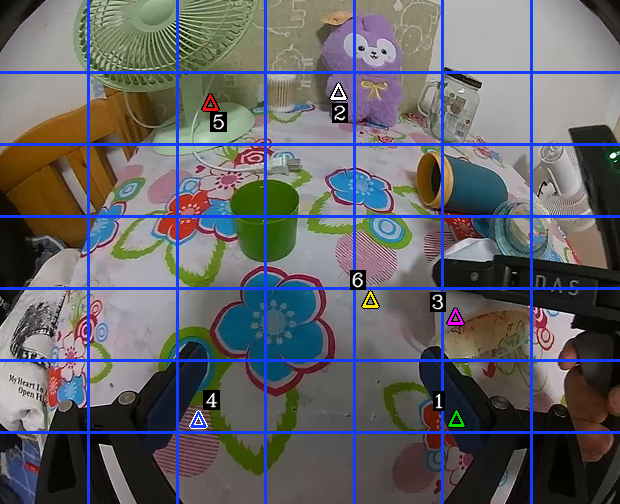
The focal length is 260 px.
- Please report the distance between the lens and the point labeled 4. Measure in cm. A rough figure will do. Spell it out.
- Thirteen centimetres.
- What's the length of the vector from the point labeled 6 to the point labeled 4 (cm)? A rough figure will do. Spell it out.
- Fifteen centimetres.
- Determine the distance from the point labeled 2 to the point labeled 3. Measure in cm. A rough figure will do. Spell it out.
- Thirty-eight centimetres.
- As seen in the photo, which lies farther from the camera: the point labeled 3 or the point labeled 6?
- The point labeled 6.
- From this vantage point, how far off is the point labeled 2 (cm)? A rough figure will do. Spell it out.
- Thirty-six centimetres.
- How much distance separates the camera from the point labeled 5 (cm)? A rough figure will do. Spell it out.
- Forty-one centimetres.
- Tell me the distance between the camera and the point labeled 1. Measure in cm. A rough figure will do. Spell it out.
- Six centimetres.
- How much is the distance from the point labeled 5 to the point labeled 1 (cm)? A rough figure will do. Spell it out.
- Fifty-five centimetres.
